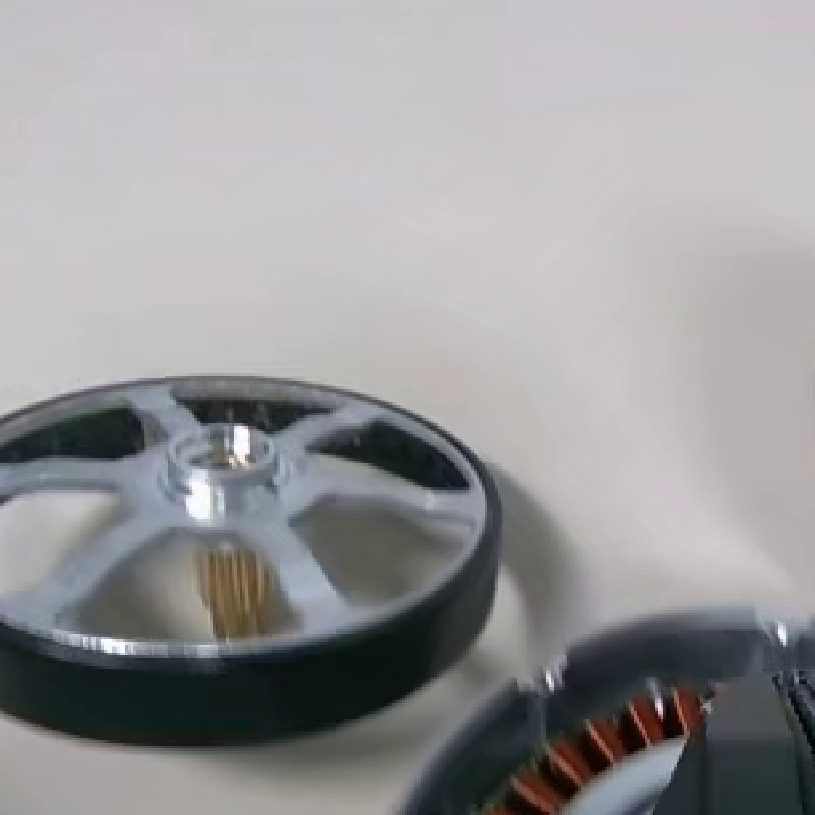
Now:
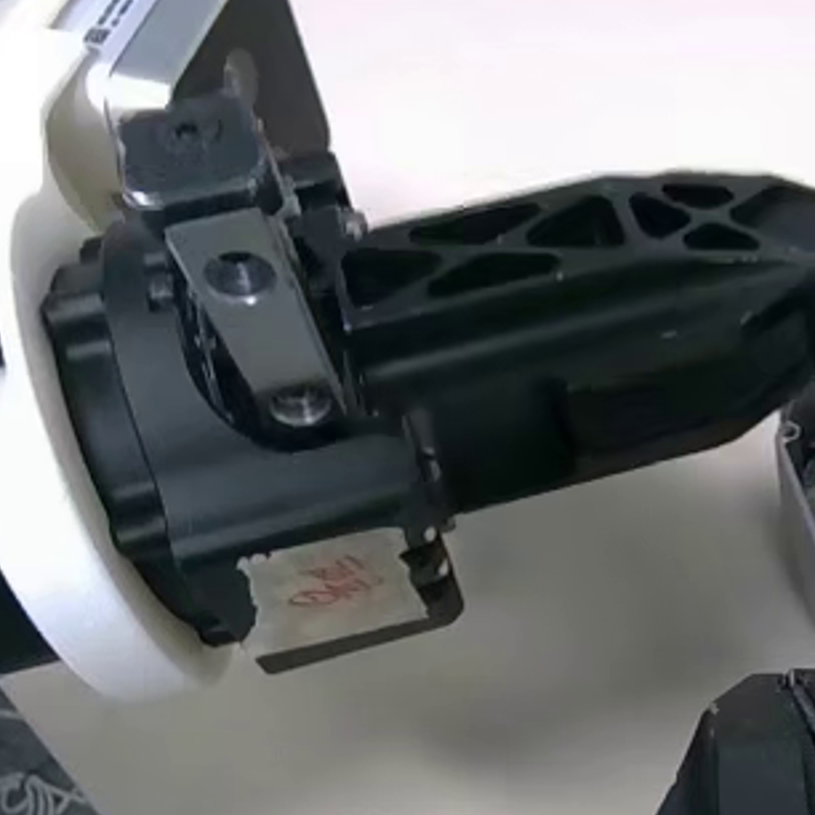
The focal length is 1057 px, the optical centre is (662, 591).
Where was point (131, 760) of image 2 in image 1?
out of view
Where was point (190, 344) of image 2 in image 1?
out of view
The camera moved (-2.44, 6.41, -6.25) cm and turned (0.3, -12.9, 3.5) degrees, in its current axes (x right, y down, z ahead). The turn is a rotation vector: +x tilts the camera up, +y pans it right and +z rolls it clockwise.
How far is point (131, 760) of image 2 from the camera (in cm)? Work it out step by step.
In image 1: out of view, so can't triangulate
Depth ≈ 18.8 cm
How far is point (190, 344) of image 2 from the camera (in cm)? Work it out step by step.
In image 1: out of view, so can't triangulate
Depth ≈ 11.3 cm
